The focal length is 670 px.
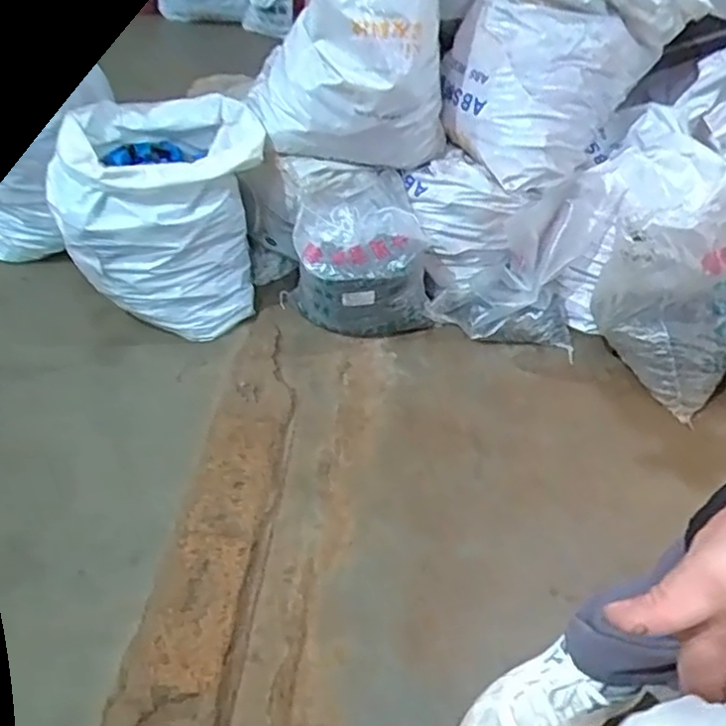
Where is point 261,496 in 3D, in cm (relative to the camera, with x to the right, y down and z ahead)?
(-15.6, 20.5, 103.0)

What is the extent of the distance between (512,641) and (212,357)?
2.460ft

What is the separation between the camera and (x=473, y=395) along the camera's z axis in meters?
1.273

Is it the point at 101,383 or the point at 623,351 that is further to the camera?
the point at 623,351

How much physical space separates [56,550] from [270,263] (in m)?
0.811

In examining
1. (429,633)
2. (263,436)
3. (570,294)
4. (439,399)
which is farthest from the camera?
(570,294)

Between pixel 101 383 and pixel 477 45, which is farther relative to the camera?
pixel 477 45

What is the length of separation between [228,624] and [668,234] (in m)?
0.947

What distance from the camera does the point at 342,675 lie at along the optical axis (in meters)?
0.854

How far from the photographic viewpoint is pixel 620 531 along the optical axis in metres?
1.027

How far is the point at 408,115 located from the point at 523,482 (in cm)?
72.7

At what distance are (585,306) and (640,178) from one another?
272mm

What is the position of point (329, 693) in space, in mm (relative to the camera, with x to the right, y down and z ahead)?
(-41, 411, 835)

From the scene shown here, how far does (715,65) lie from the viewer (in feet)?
4.315

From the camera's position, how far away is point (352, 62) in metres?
1.252

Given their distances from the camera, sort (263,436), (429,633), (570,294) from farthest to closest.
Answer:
(570,294)
(263,436)
(429,633)

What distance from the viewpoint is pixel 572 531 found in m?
1.031

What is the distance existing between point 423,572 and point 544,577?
0.175m

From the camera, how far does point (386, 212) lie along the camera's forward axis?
1.379 meters

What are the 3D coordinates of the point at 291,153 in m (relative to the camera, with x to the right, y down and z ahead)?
(-0.144, -0.420, 1.347)

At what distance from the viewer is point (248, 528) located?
1.000m

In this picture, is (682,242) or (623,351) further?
(623,351)

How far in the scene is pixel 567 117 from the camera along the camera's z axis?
1.281 meters
